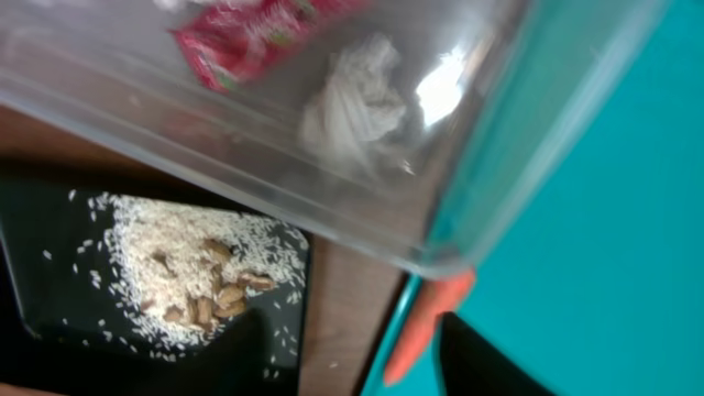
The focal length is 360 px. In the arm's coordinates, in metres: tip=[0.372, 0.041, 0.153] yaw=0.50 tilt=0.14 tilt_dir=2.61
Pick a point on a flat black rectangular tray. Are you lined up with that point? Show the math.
Flat black rectangular tray: pixel (55, 297)
Going straight down, the gripper lands at: (368, 174)
Gap right in the image ≈ -0.262 m
Gap up in the image ≈ -0.117 m
Image right, in the arm's axes = (cos(yaw), sin(yaw)) = (cos(0.50), sin(0.50)) = (0.878, 0.479)
Image up, in the arm's axes = (-sin(yaw), cos(yaw)) = (-0.479, 0.878)
Move = gap right * image right + gap up * image up = -0.262 * (0.878, 0.479) + (-0.117) * (-0.479, 0.878) = (-0.174, -0.228) m
New position = tip + move = (0.372, 0.041) + (-0.174, -0.228) = (0.198, -0.187) m
Length of the move = sqrt((-0.174)^2 + (-0.228)^2) = 0.287 m
Lined up (within 0.02 m)? 0.287 >= 0.02, so no
